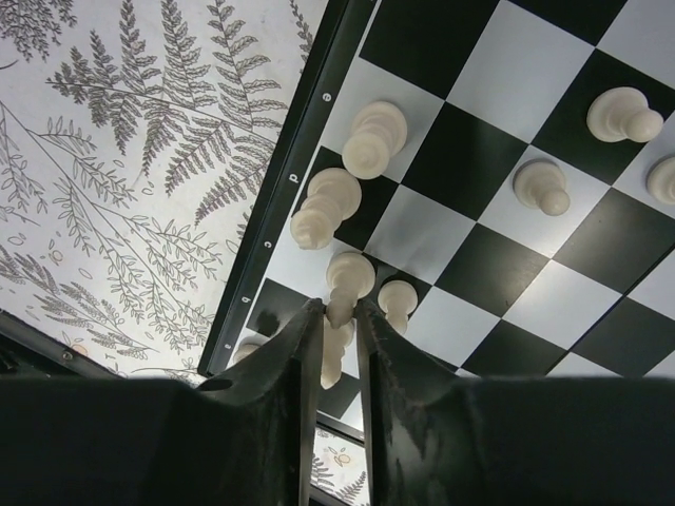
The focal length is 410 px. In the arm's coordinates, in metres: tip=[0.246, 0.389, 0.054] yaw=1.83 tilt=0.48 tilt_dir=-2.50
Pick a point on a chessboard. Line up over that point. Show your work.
Chessboard: at (528, 292)
Going straight down, the gripper lands at: (336, 311)
Error right in the image ≈ 0.071 m
Error up in the image ≈ 0.000 m
Image right, in the arm's axes = (cos(yaw), sin(yaw)) = (cos(1.83), sin(1.83)) = (-0.256, 0.967)
Image up, in the arm's axes = (-sin(yaw), cos(yaw)) = (-0.967, -0.256)
Move = error right * image right + error up * image up = 0.071 * (-0.256, 0.967) + 0.000 * (-0.967, -0.256) = (-0.018, 0.069) m
Goal = tip + move = (0.246, 0.389) + (-0.018, 0.069) = (0.228, 0.458) m
Length of the move = sqrt((-0.018)^2 + 0.069^2) = 0.071 m
Lined up to begin with (within 0.02 m)? 0.071 >= 0.02, so no
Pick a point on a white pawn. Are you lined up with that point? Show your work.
White pawn: at (619, 115)
Going straight down, the gripper lands at: (336, 311)
Error right in the image ≈ 0.084 m
Error up in the image ≈ 0.067 m
Image right, in the arm's axes = (cos(yaw), sin(yaw)) = (cos(1.83), sin(1.83)) = (-0.256, 0.967)
Image up, in the arm's axes = (-sin(yaw), cos(yaw)) = (-0.967, -0.256)
Move = error right * image right + error up * image up = 0.084 * (-0.256, 0.967) + 0.067 * (-0.967, -0.256) = (-0.086, 0.064) m
Goal = tip + move = (0.246, 0.389) + (-0.086, 0.064) = (0.160, 0.453) m
Length of the move = sqrt((-0.086)^2 + 0.064^2) = 0.107 m
Lined up (within 0.02 m)? 0.107 >= 0.02, so no
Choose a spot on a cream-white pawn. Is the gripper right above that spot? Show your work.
Cream-white pawn: at (350, 274)
Going straight down, the gripper lands at: (336, 311)
Error right in the image ≈ 0.003 m
Error up in the image ≈ 0.007 m
Image right, in the arm's axes = (cos(yaw), sin(yaw)) = (cos(1.83), sin(1.83)) = (-0.256, 0.967)
Image up, in the arm's axes = (-sin(yaw), cos(yaw)) = (-0.967, -0.256)
Move = error right * image right + error up * image up = 0.003 * (-0.256, 0.967) + 0.007 * (-0.967, -0.256) = (-0.008, 0.001) m
Goal = tip + move = (0.246, 0.389) + (-0.008, 0.001) = (0.238, 0.390) m
Length of the move = sqrt((-0.008)^2 + 0.001^2) = 0.008 m
Lined up (within 0.02 m)? 0.008 < 0.02, so yes
